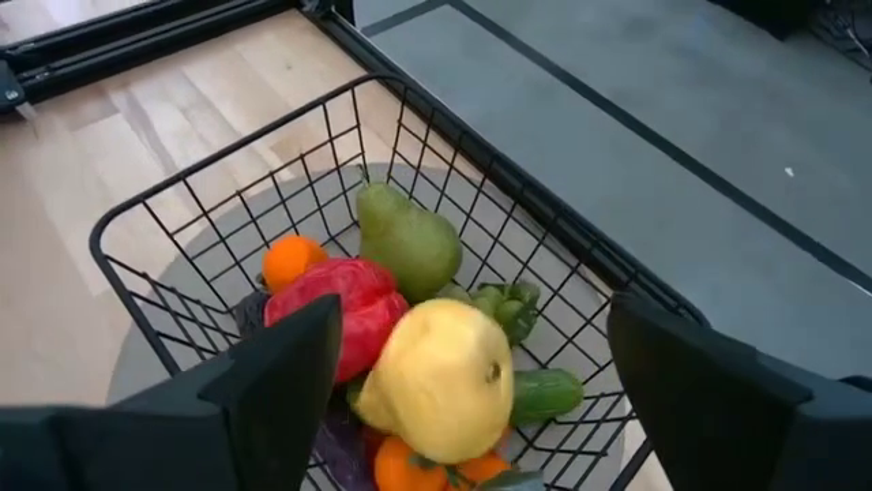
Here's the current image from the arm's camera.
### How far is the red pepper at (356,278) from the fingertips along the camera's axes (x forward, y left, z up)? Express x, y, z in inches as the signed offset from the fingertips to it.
[5.5, 2.2, 0.0]

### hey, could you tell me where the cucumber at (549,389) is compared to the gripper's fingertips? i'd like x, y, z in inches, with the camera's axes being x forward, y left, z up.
[7.0, -2.5, -3.0]

